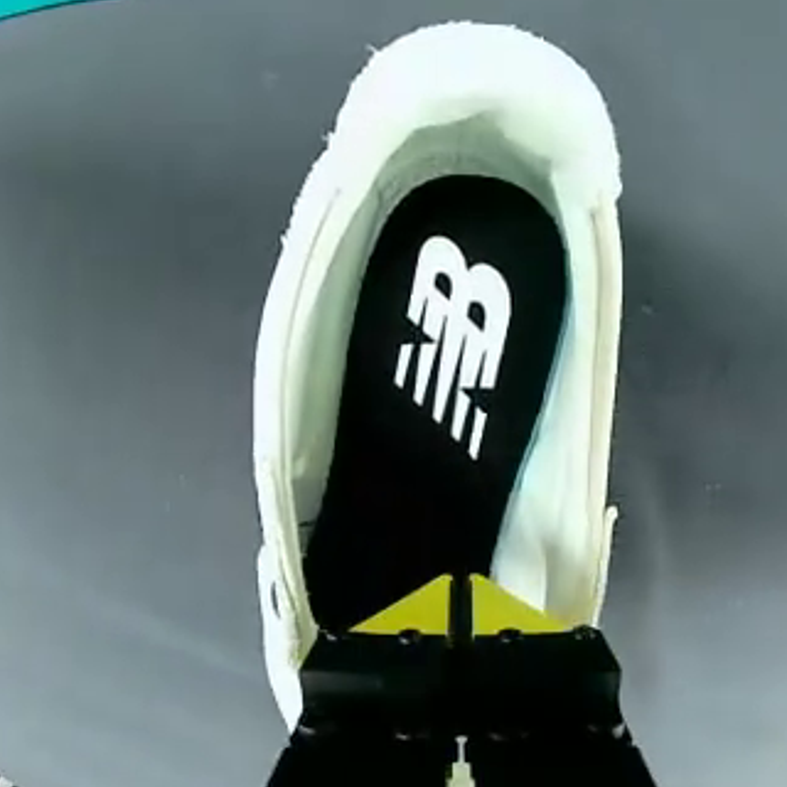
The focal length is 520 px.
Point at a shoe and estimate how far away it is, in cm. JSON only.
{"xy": [434, 392], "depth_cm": 14.5}
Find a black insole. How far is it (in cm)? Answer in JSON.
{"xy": [461, 306], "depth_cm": 14.0}
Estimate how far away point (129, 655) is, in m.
0.208
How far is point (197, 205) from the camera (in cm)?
16.9
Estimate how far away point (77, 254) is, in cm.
16.7
